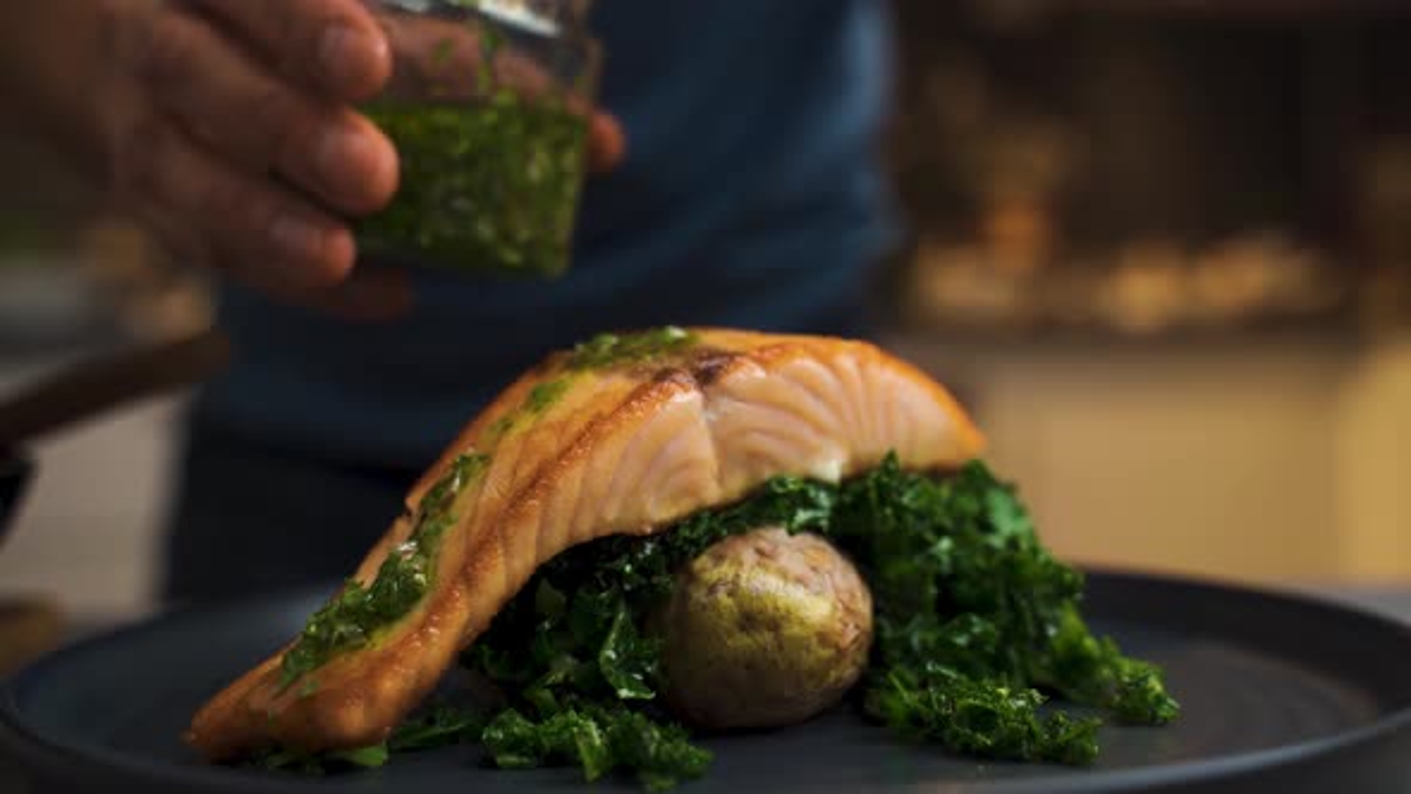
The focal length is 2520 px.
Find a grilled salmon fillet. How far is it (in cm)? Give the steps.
Location: (575, 493)
Opposite edges: (187, 737), (876, 350)
Size in the image = √((876 - 187)² + (737 - 350)²) = 790 px
Real size ≈ 13.5 cm
Distance = focal length × real size / size in the image = 2520 × 13.5 / 790 = 43.1 cm
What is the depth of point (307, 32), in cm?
47.1
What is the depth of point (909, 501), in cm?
45.7
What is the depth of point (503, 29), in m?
0.484
